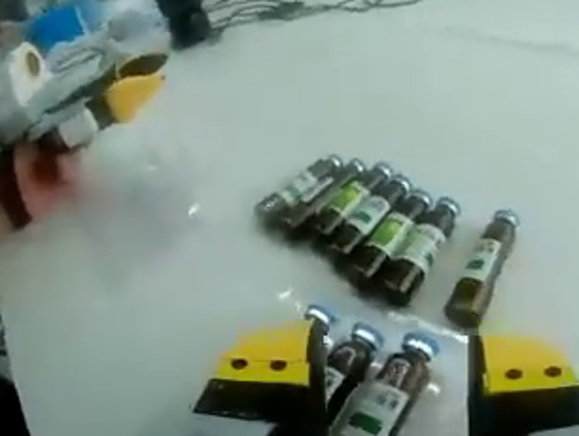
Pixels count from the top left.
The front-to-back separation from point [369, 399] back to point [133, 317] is 9.8 cm.
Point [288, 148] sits 32.6 cm from the camera.
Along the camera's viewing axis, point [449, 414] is 14.2 cm out.
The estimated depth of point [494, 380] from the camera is 7.9 cm.
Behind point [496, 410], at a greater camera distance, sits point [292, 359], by 2.3 cm.
